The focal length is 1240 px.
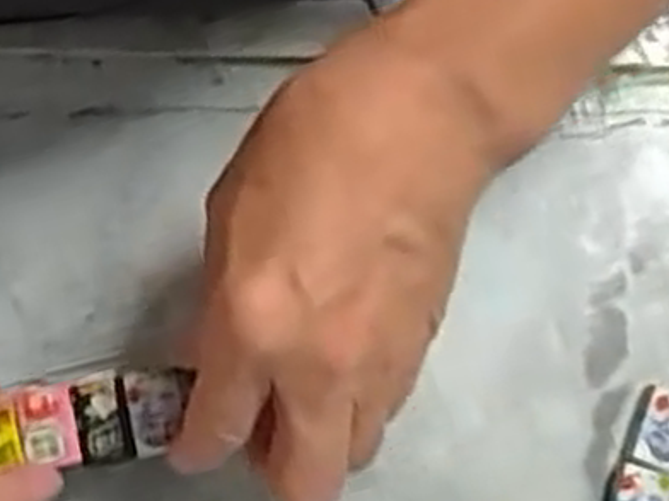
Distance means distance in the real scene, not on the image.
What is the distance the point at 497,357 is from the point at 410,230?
0.362ft

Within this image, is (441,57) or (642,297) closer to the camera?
(441,57)

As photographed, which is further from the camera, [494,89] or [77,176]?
[77,176]

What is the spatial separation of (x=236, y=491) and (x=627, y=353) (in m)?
0.136

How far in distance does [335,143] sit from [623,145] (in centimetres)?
15.2

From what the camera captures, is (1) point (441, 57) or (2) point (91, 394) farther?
(2) point (91, 394)

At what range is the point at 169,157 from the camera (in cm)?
42.0

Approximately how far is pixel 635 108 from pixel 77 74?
0.630ft

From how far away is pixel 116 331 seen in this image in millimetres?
410

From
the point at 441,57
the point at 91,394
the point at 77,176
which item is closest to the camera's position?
the point at 441,57

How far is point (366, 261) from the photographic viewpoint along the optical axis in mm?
322

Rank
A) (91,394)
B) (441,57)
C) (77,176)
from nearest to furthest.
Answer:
(441,57), (91,394), (77,176)

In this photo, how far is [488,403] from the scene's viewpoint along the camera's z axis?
0.419 metres

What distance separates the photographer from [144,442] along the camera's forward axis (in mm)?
378

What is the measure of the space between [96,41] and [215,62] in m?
0.042

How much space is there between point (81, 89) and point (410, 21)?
0.478ft

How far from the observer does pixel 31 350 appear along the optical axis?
40.5 centimetres

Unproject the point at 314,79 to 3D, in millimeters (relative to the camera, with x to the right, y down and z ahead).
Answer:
(-5, -45, 325)

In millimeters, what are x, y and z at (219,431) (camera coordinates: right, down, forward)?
(-32, 50, 343)

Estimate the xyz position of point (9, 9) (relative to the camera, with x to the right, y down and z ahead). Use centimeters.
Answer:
(-11.2, -8.3, 41.9)

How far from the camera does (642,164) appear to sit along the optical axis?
433 millimetres

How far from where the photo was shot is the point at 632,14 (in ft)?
1.052

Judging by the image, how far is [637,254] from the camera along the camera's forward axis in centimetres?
42.8
